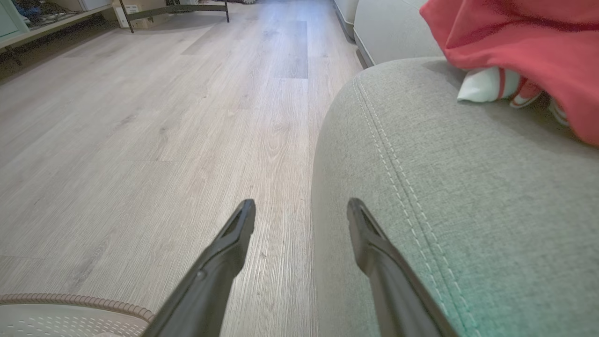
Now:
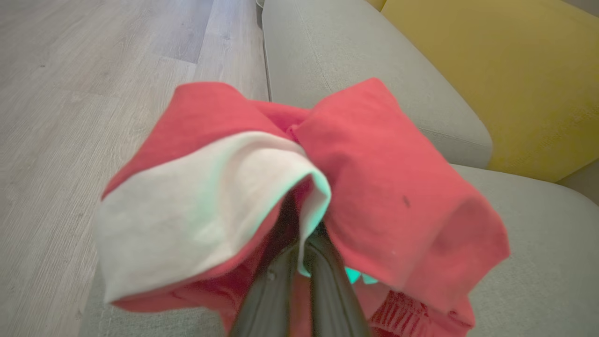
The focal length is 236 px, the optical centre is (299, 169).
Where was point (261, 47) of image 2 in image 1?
[356, 56]
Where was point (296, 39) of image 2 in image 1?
[406, 19]
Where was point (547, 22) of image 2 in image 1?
out of view
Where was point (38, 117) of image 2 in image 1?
[210, 127]
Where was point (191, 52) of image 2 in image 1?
[301, 71]
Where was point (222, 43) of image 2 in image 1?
[323, 60]
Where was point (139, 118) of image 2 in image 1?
[276, 121]
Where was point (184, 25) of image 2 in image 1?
[290, 55]
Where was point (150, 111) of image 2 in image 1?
[282, 115]
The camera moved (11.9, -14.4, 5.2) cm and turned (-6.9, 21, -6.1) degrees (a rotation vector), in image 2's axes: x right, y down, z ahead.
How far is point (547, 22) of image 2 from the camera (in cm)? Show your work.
Match in image 1: out of view, so can't triangulate
Depth ≈ 56.8 cm
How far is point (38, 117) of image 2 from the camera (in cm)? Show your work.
Match in image 1: (210, 127)
Lens distortion: too large to triangulate
Depth ≈ 57.6 cm
